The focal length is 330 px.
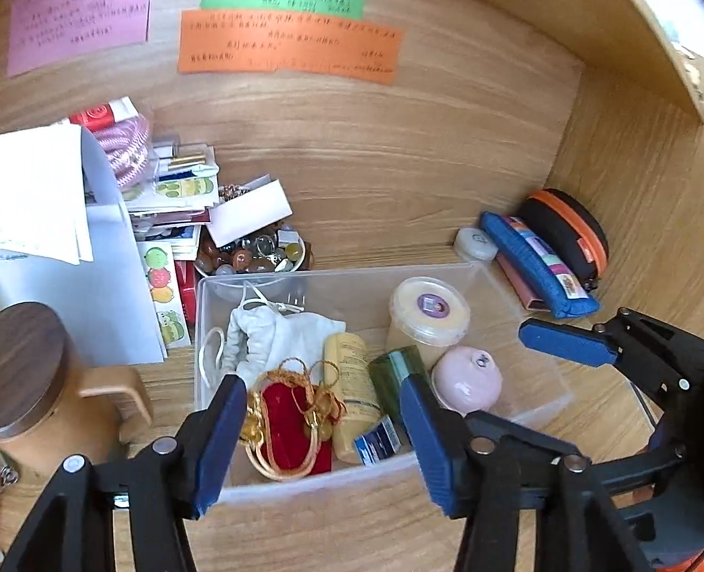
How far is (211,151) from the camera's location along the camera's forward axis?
267 millimetres

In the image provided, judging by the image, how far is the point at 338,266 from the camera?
39.8 centimetres

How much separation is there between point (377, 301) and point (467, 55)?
0.297 meters

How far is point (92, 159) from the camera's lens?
0.392ft

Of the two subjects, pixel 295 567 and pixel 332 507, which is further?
pixel 332 507

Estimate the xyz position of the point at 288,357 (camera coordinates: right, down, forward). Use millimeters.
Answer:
(-44, 50, 226)

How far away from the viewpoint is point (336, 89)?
0.282 meters

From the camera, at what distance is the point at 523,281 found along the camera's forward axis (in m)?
0.411

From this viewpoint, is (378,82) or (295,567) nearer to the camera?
(295,567)

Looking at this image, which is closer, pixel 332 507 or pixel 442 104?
pixel 332 507

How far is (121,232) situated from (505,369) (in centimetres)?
33.1

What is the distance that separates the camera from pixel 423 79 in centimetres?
30.0

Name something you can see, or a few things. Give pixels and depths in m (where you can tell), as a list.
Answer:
- clear plastic bin (529,411)
- red velvet pouch (290,427): 0.187 m

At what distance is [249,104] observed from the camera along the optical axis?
10.37 inches

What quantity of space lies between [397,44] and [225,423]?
1.134 ft

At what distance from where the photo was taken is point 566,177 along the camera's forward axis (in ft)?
1.386

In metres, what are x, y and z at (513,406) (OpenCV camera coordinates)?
(0.155, 0.111, 0.272)

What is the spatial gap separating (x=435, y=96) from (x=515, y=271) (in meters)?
0.256
